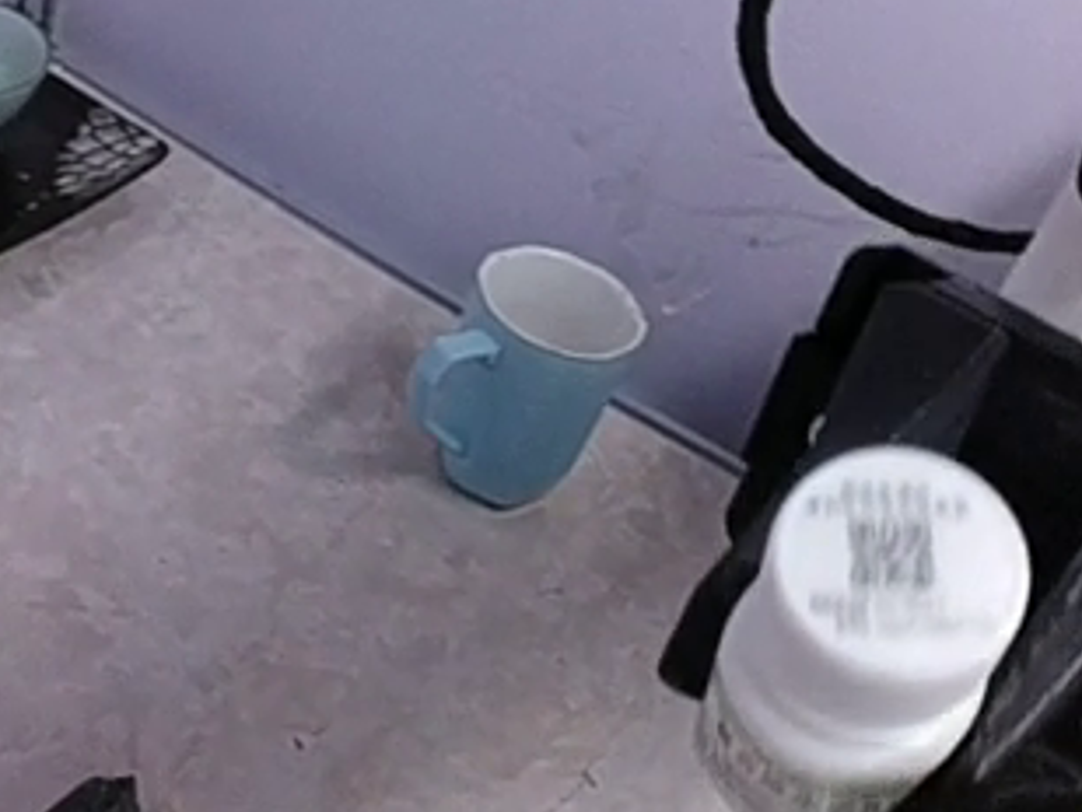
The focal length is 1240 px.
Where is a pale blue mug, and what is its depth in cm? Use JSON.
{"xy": [509, 393], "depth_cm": 55.2}
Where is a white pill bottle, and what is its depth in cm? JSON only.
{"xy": [866, 638], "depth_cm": 10.6}
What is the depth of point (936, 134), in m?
0.680
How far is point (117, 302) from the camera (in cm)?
61.2
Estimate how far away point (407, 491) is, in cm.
58.7
